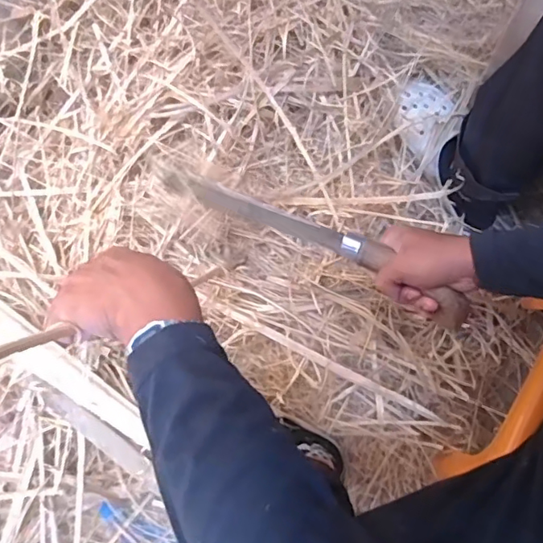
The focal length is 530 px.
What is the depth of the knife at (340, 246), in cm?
56.1
